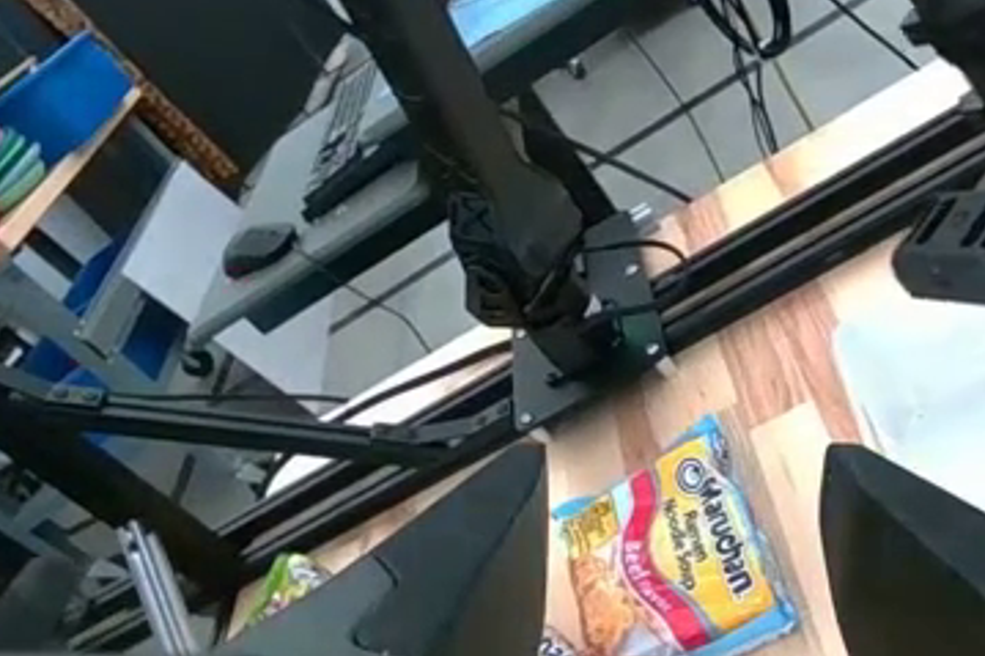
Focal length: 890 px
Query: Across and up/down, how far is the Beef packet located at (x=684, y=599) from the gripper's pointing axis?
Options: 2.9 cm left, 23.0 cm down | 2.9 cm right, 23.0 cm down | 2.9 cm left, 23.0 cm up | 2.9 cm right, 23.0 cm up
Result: 2.9 cm right, 23.0 cm down
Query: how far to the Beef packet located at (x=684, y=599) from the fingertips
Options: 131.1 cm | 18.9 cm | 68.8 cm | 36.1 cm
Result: 36.1 cm
